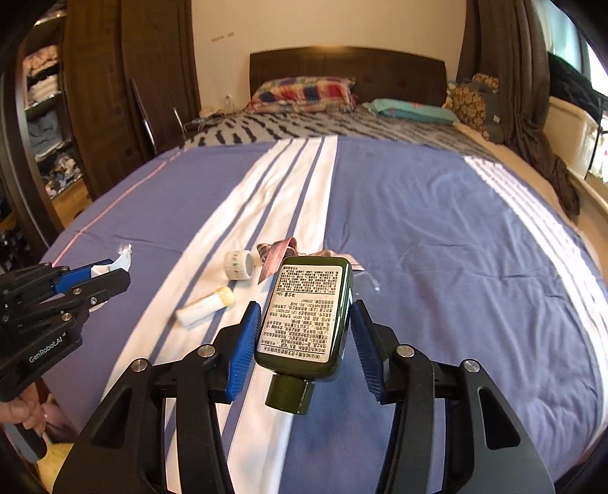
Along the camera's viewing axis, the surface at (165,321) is 22 cm out.
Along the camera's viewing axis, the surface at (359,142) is 66 cm out.
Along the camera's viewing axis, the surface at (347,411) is 15 cm out.
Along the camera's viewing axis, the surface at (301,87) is 116 cm out.
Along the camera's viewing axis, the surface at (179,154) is 74 cm out.
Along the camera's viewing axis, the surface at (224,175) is 53 cm out.
